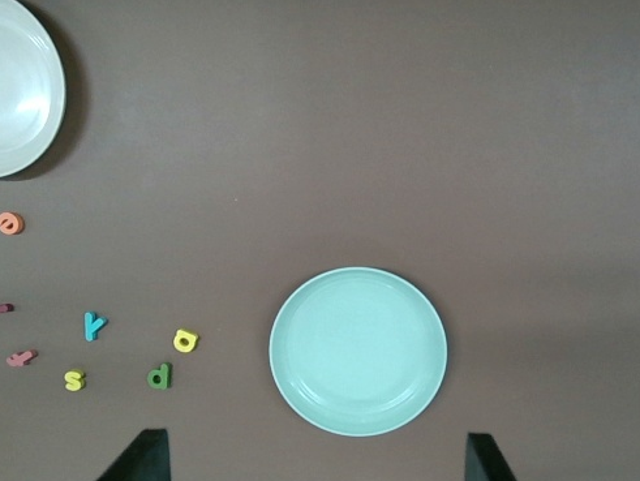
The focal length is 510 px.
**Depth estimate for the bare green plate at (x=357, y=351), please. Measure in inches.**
22.8in

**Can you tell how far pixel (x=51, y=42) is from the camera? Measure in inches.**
21.9in

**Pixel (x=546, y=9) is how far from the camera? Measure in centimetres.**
51.4cm

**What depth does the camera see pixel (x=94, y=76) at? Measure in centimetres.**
58.0cm

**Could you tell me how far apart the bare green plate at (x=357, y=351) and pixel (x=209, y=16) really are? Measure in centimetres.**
40.3cm

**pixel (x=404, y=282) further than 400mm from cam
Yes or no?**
yes

